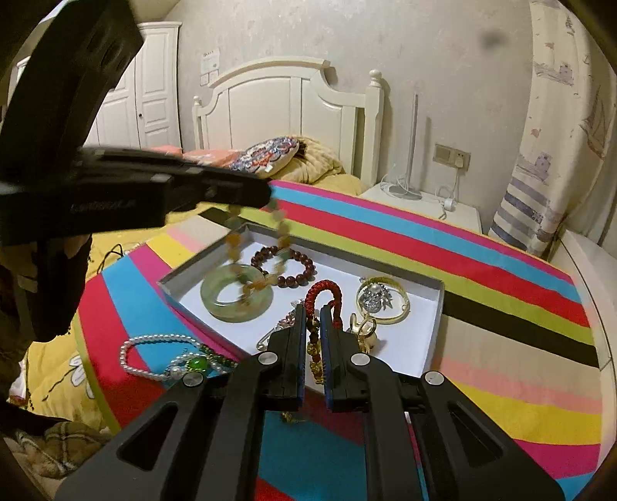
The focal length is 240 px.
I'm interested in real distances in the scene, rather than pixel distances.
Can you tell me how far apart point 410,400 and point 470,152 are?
112.4cm

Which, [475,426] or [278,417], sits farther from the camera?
[278,417]

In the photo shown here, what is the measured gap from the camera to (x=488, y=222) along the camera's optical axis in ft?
2.93

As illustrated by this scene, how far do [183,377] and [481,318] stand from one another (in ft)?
1.00

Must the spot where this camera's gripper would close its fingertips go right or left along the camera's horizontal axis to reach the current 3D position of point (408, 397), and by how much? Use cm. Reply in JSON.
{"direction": "right", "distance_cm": 3.2}

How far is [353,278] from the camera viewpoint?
11.60 inches

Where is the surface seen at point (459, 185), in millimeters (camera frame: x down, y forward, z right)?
(-322, 909, 691)

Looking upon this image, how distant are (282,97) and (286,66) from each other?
19.6 cm

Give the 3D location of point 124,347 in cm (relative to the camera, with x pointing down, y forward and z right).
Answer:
(10.5, 19.1, -20.9)

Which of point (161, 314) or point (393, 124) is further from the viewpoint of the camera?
point (393, 124)

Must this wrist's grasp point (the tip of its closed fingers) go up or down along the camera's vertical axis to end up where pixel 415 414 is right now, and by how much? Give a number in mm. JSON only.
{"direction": "down", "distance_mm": 17}

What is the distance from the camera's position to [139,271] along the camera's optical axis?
1.017 feet

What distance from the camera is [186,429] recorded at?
0.04 metres

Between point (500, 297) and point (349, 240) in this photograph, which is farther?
point (349, 240)

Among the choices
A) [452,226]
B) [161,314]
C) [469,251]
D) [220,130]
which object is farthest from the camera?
[220,130]

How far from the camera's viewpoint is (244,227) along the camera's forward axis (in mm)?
356

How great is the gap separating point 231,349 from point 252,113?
1.52 meters

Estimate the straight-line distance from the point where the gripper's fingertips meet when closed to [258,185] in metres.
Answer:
0.08

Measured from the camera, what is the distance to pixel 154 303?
25.6 centimetres

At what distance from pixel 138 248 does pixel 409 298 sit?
0.46 meters

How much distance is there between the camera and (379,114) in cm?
92.0

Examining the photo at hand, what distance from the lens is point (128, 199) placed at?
0.207 feet

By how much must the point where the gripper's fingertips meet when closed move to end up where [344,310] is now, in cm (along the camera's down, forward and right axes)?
(2.4, 12.3, 3.6)

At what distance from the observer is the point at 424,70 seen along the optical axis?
72.3 cm

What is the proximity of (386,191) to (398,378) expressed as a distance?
102.4 centimetres

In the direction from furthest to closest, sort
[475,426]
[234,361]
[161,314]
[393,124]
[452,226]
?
[393,124], [452,226], [161,314], [234,361], [475,426]

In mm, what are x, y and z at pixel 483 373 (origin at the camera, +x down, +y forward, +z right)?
(120, 170, 175)
